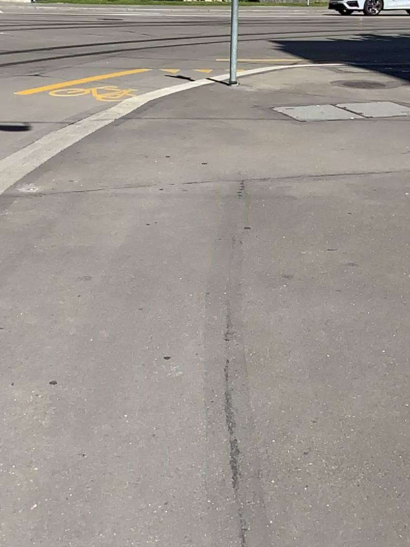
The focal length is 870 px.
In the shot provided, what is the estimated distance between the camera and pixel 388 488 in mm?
2508

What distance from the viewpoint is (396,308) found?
12.2 ft

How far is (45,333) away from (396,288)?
158cm

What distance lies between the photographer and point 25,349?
10.8 ft

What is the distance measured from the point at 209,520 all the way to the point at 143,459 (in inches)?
13.6

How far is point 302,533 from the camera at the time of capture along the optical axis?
2309 millimetres

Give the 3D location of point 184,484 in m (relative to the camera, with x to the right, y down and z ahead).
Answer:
(-0.06, 0.60, 2.50)

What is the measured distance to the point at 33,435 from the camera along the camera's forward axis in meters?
2.72

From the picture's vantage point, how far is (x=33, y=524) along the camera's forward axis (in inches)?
90.6

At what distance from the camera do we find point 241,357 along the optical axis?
327 centimetres

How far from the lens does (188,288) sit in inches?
153

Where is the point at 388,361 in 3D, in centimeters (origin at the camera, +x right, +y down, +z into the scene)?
(68, 33, 328)

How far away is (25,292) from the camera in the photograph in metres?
3.82

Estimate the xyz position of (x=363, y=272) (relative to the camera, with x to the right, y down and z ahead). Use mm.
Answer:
(742, -8, 4114)
